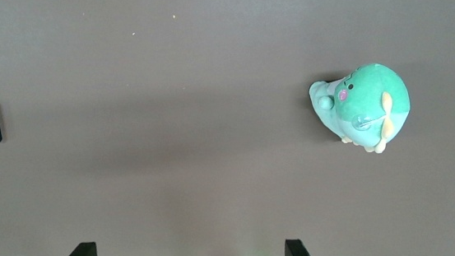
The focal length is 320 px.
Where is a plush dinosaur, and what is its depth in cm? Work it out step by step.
Pixel: (361, 108)
Edges: (351, 73), (378, 152)
Size in pixels = sqrt((378 - 351)**2 + (152 - 73)**2) = 83 px
Physical size ~ 12.6 cm
Distance from the camera = focal length * physical size / size in pixels = 320 * 12.6 / 83 = 48.6 cm
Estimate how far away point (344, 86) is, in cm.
47.7
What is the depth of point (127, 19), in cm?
58.9
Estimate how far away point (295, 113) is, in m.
0.630
